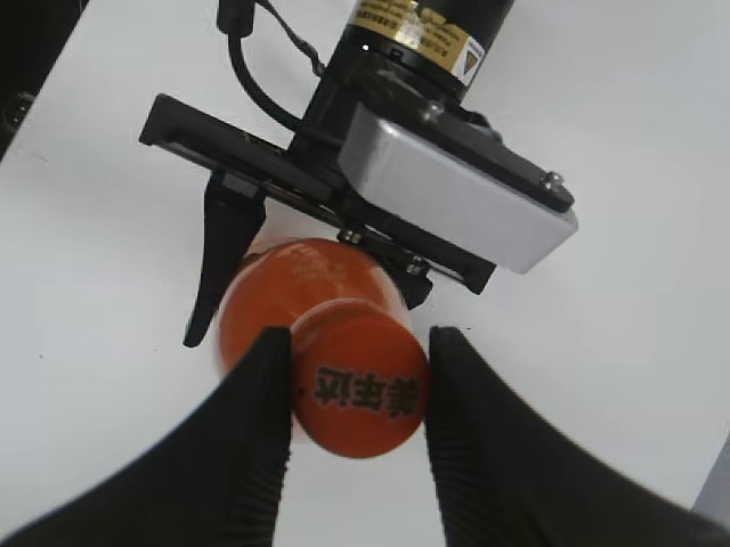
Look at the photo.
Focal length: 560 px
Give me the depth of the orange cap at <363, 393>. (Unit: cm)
10.9
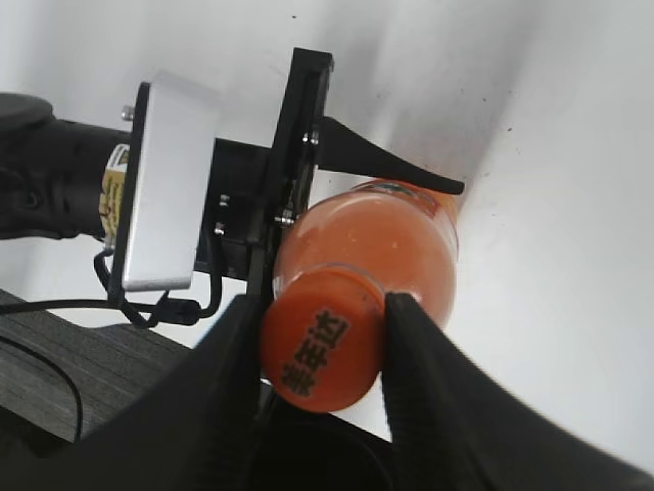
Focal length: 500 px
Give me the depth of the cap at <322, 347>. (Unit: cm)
10.5
